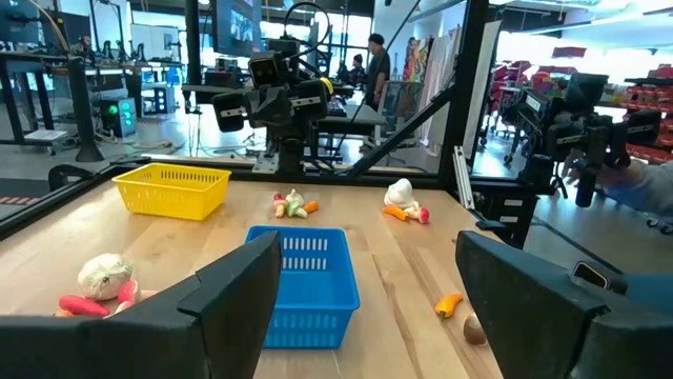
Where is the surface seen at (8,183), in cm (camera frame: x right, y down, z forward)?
(-236.1, -6.8, 241.2)

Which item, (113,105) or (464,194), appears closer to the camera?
(464,194)

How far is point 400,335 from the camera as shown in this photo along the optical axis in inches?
13.35

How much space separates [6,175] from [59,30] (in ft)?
4.46

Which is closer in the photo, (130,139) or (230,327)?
(230,327)

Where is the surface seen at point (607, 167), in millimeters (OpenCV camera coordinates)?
(408, -38, 513)

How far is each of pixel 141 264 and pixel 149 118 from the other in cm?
397.2

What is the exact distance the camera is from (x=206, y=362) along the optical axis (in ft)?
0.20

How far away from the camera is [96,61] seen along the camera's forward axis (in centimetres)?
314.0

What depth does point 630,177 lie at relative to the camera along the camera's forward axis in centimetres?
50.7

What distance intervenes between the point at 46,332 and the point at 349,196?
671mm

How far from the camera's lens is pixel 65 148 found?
3.24 meters

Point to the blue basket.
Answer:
[304, 284]

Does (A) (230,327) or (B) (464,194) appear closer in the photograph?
(A) (230,327)

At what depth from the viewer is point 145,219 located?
1.743ft

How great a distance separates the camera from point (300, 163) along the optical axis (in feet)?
2.48

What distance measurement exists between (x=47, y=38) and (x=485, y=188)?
4011 mm

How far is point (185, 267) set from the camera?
0.42 metres
